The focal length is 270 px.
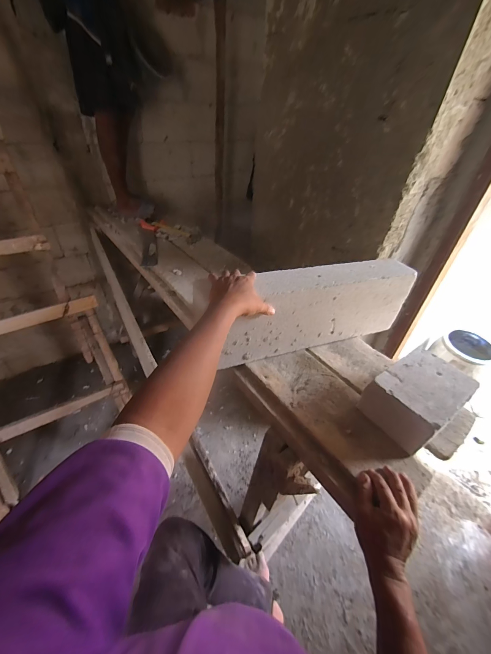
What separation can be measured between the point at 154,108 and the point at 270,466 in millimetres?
1776

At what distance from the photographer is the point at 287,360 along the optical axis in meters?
0.69

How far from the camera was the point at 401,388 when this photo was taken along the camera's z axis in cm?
51.9

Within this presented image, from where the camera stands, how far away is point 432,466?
4.961ft

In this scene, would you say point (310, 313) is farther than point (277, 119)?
No

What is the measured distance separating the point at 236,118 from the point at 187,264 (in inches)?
45.36

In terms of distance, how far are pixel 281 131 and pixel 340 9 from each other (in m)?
0.33

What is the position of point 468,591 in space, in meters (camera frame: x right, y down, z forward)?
(0.869, 1.034, 1.052)

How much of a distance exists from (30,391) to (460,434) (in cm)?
218.9

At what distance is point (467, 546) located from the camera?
1.17 meters

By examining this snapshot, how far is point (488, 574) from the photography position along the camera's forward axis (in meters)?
1.08

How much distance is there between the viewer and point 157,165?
1630 mm

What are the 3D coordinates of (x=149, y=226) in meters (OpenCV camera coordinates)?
(-0.451, -0.473, 1.266)

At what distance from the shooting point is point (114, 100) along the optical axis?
106.3 centimetres

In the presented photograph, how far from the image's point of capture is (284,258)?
1227mm

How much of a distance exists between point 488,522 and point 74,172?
262.0 cm

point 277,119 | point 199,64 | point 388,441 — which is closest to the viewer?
point 388,441

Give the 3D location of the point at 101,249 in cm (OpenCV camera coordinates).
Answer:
(-72.1, -38.9, 134.8)

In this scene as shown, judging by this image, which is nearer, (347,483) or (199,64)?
(347,483)

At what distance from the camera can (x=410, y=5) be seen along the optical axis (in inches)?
23.87

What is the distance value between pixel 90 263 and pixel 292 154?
53.42 inches

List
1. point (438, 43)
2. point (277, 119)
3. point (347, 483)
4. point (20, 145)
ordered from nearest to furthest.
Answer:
point (347, 483) < point (438, 43) < point (277, 119) < point (20, 145)

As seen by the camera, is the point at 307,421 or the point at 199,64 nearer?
the point at 307,421
